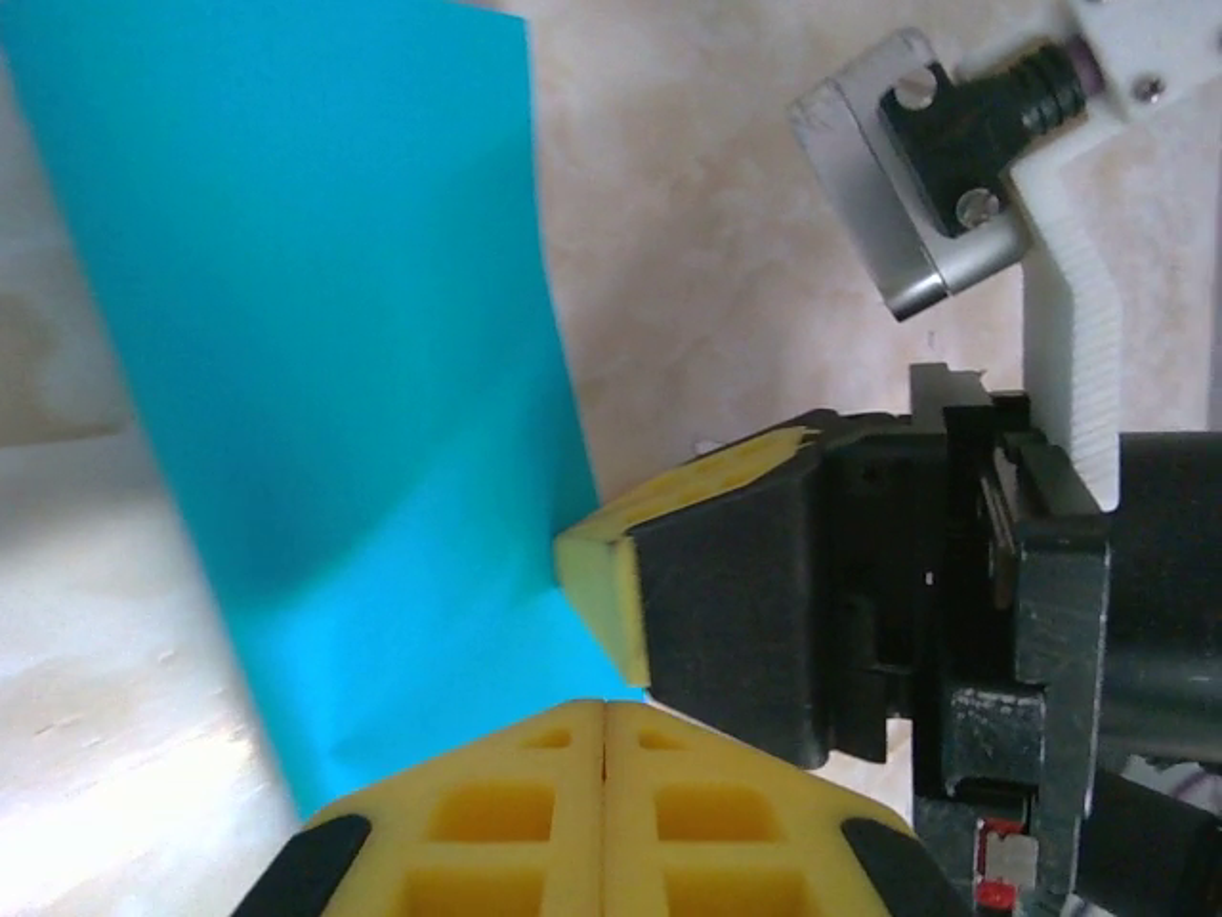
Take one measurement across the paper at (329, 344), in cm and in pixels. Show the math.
Actual size ≈ 8.3 cm
Edges: (141, 413), (541, 268)
Apparent size = √((541 - 141)² + (413 - 268)²) = 425 px
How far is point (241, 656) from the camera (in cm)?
13.7
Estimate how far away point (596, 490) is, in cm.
18.3
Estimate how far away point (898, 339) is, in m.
0.253
